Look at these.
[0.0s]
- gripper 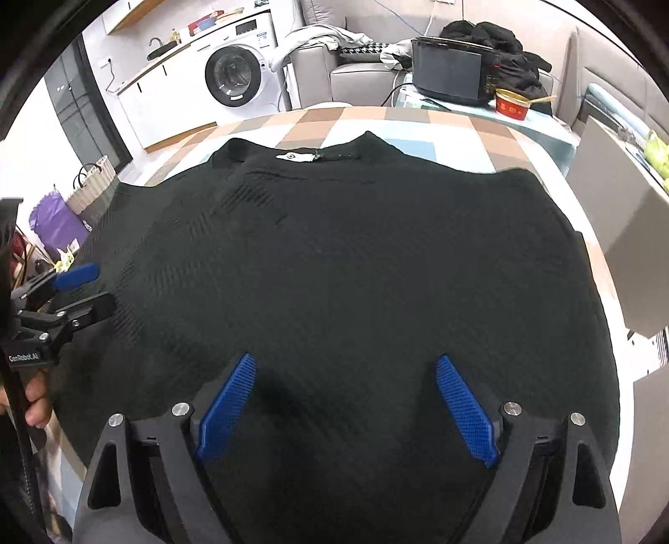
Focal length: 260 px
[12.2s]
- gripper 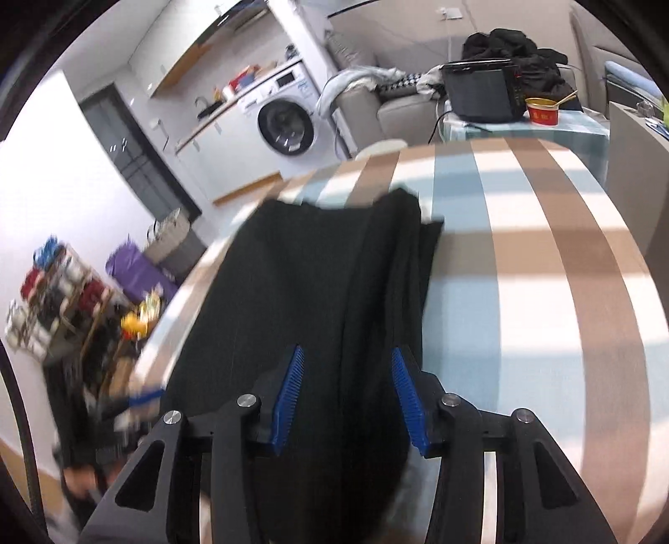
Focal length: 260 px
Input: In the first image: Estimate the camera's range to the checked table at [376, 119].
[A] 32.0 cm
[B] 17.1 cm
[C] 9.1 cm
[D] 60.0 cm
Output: [A] 32.0 cm
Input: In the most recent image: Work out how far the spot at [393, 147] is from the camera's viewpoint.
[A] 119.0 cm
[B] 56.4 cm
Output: [A] 119.0 cm
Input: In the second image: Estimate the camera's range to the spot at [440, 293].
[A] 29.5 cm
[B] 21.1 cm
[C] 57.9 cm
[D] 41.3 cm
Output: [B] 21.1 cm
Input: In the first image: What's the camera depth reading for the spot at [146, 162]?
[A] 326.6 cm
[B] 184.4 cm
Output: [B] 184.4 cm
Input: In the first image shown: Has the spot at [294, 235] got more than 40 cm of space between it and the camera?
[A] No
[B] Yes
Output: [A] No
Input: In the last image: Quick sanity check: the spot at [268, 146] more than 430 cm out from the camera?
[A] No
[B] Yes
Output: [A] No
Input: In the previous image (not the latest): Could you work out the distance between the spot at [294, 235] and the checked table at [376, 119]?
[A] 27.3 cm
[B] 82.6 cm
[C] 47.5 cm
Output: [A] 27.3 cm
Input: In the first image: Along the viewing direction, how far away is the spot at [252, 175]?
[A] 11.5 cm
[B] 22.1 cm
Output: [B] 22.1 cm
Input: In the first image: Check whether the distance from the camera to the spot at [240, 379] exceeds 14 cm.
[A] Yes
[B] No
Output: [B] No
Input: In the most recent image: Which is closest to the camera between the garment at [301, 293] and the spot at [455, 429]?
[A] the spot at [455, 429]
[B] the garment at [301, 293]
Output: [A] the spot at [455, 429]
